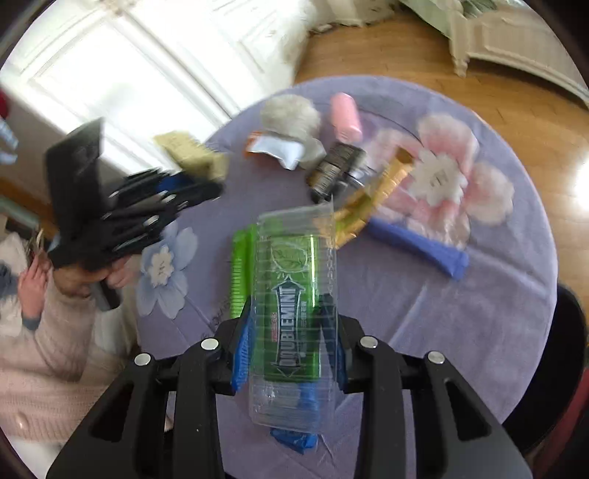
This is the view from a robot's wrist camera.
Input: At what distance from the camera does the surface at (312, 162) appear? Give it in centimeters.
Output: 23.6 centimeters
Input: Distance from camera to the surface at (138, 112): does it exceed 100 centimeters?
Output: nope
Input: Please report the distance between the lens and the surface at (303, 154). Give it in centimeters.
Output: 23.7 centimeters
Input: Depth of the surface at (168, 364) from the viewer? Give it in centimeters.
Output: 6.8 centimeters
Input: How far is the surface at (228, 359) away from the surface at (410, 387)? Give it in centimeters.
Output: 6.8 centimeters
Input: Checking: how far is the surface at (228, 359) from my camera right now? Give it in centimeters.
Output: 7.3 centimeters
